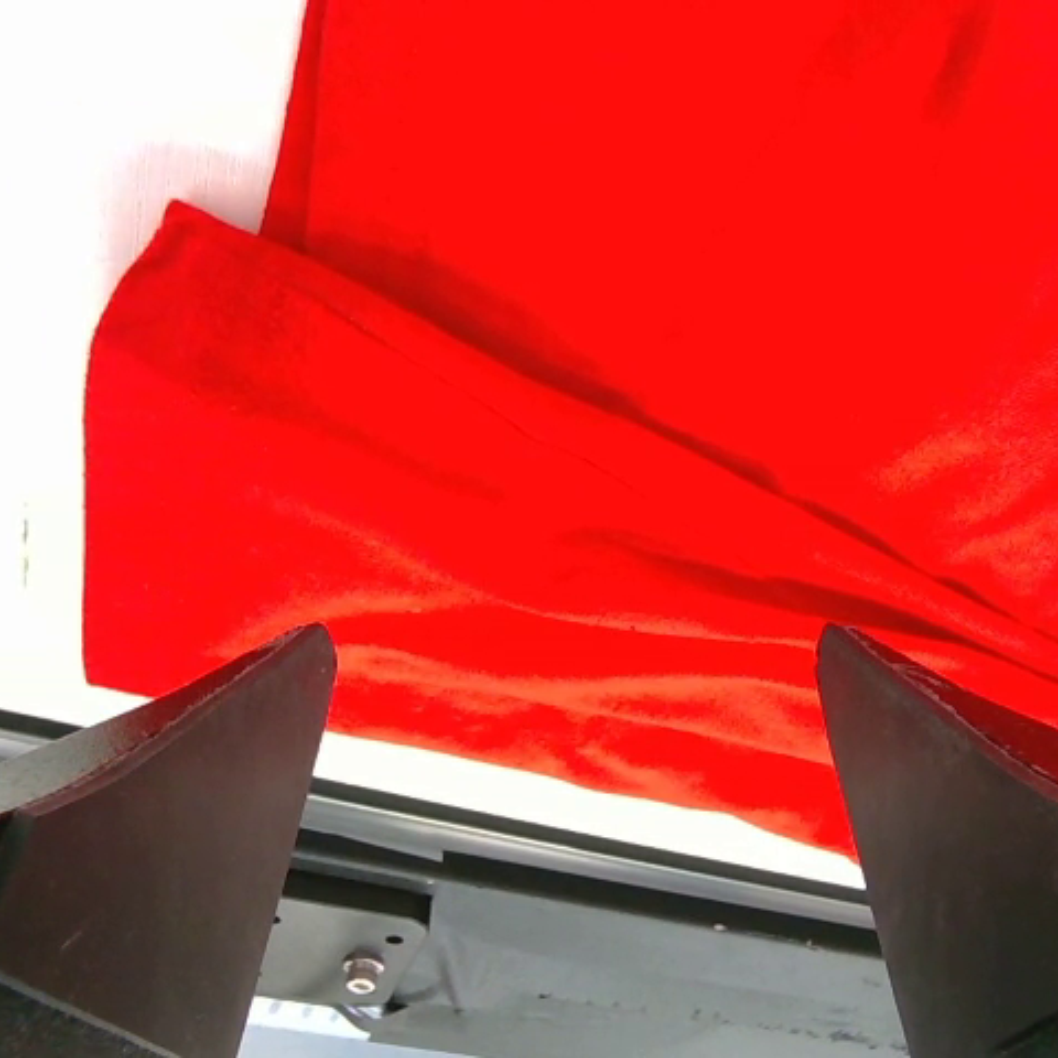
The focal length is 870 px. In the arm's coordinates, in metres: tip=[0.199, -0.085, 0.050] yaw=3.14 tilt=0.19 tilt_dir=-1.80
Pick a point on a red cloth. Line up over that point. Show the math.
Red cloth: at (655, 340)
Going straight down, the gripper lands at: (567, 530)
Gap right in the image: about 0.016 m
Gap up in the image: about 0.040 m
Image right, in the arm's axes = (cos(yaw), sin(yaw)) = (cos(3.14), sin(3.14)) = (-1.000, 0.002)
Image up, in the arm's axes = (-sin(yaw), cos(yaw)) = (-0.002, -1.000)
Move = gap right * image right + gap up * image up = 0.016 * (-1.000, 0.002) + 0.040 * (-0.002, -1.000) = (-0.016, -0.040) m
Goal = tip + move = (0.199, -0.085) + (-0.016, -0.040) = (0.183, -0.125) m
Length of the move = sqrt((-0.016)^2 + (-0.040)^2) = 0.043 m
Already lined up (within 0.02 m)? 0.043 >= 0.02, so no
